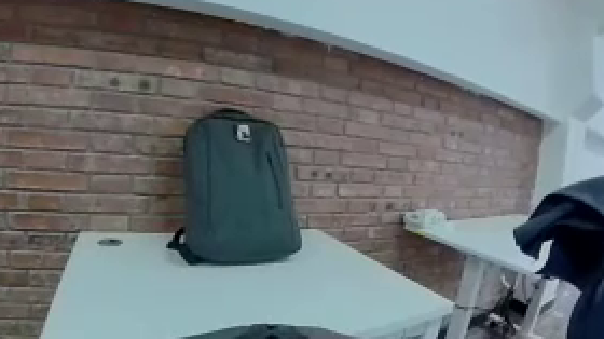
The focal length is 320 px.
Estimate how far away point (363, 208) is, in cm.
125.3
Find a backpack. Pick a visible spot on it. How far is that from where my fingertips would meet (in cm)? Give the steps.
Where the fingertips would meet: pixel (283, 320), depth ≈ 11.0 cm
Backpack: pixel (240, 210), depth ≈ 76.3 cm
Ahead = object depth - fingertip depth = 76.3 - 11.0 = 65.3 cm
Right of the fingertips ≈ -5.7 cm
Down from the fingertips ≈ 4.1 cm
Straight-line distance = √(ahead² + right² + down²) = √(65.3² + (-5.7)² + 4.1²) = 65.7 cm
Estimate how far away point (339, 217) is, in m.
1.213
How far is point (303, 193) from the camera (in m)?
1.135
